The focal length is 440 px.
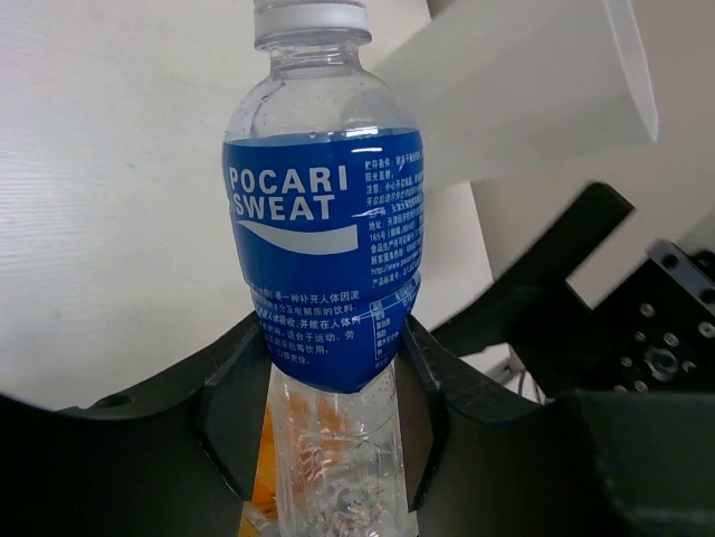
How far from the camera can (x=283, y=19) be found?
0.111 metres

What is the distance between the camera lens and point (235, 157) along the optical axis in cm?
11.3

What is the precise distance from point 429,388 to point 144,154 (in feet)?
1.076

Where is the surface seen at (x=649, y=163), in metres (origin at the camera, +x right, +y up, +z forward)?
(0.412, 0.149, 0.595)

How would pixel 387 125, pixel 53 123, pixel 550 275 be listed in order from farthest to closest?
pixel 53 123 → pixel 550 275 → pixel 387 125

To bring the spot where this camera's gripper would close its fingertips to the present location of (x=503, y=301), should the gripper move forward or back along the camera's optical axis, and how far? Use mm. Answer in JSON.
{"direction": "forward", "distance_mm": 67}

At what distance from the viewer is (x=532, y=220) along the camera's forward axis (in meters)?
0.713

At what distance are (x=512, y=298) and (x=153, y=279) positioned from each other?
9.92 inches

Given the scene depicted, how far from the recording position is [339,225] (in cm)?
11.1

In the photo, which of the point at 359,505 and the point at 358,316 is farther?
the point at 359,505

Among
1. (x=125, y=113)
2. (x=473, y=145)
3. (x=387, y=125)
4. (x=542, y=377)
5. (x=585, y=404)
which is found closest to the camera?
(x=585, y=404)

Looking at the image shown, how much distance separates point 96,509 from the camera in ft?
0.172

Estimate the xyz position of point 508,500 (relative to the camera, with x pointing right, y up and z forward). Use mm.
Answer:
(19, -27, 52)

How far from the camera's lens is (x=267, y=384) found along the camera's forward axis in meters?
0.139

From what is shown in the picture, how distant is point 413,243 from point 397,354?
3.4 cm

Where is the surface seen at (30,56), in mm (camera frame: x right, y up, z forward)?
(-213, 145, 291)

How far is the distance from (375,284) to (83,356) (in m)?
0.248

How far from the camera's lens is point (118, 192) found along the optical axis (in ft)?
1.044

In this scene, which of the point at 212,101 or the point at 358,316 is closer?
the point at 358,316

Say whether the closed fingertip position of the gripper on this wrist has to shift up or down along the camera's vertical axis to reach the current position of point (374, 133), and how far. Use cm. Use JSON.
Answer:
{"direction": "up", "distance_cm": 5.2}

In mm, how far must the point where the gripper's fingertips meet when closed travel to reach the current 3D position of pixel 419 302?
444

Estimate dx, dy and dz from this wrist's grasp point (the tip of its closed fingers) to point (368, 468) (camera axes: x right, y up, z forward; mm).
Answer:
(12, -51, 2)

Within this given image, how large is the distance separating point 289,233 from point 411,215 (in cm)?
3.5

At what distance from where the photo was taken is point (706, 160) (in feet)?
1.816

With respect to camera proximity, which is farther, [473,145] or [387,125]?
[473,145]

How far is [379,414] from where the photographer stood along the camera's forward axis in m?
0.146

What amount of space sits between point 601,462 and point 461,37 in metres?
0.438
